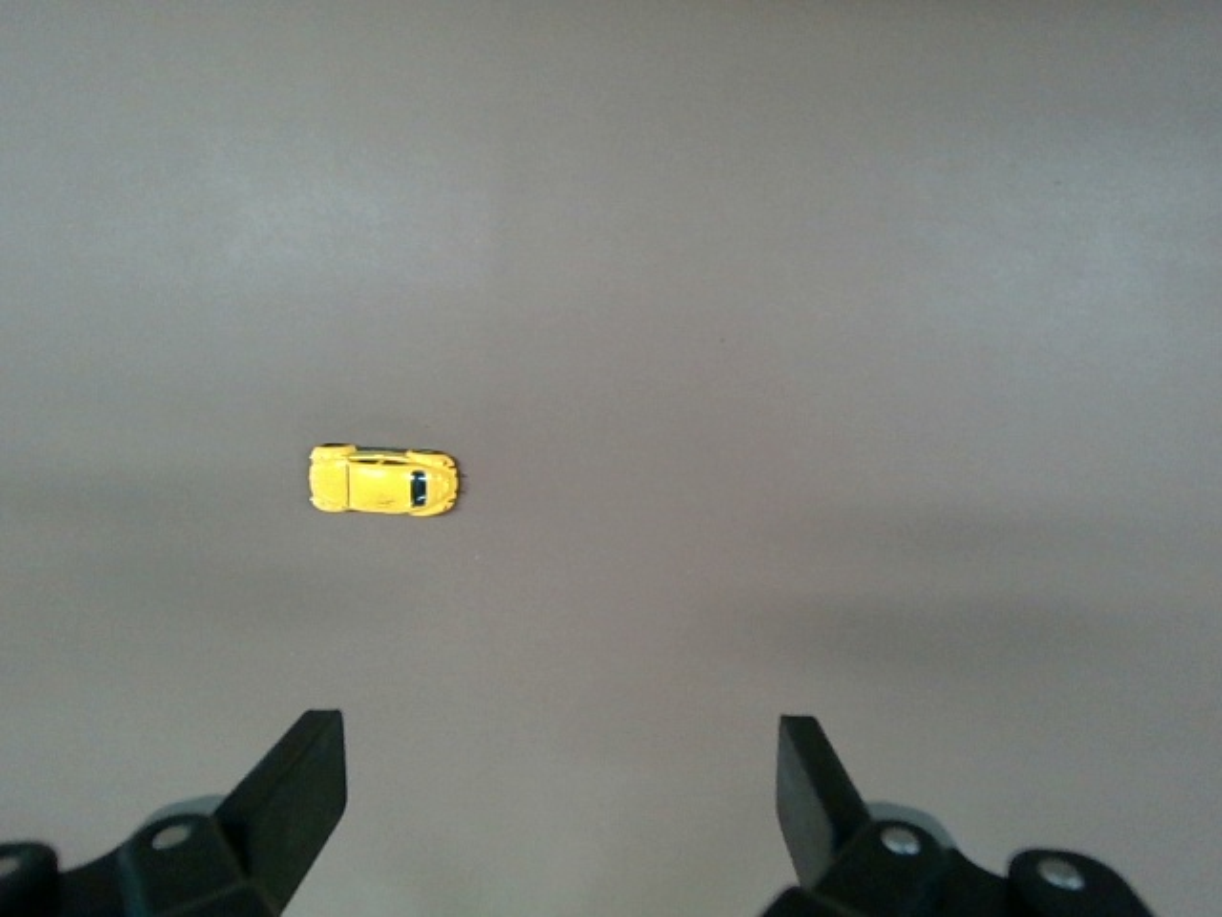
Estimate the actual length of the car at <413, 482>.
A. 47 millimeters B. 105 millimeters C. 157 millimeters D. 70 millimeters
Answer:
B. 105 millimeters
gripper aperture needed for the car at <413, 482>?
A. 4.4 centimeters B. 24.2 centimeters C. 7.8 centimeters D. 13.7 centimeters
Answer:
A. 4.4 centimeters
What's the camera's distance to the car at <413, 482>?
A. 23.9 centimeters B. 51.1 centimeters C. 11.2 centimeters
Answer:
B. 51.1 centimeters
